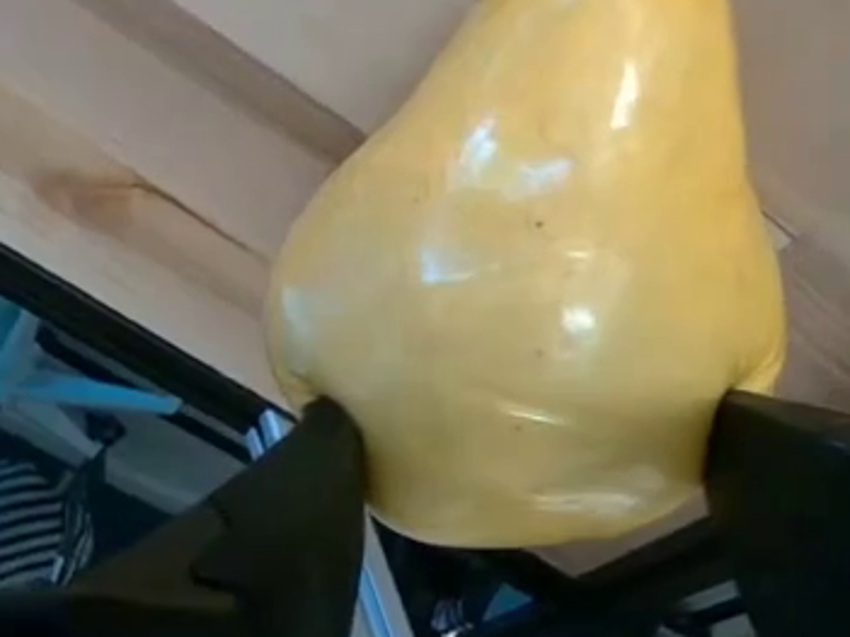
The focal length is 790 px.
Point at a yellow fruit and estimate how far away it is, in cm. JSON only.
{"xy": [524, 299], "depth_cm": 9.3}
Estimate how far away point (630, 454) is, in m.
0.099
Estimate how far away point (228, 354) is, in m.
0.174
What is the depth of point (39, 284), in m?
0.169
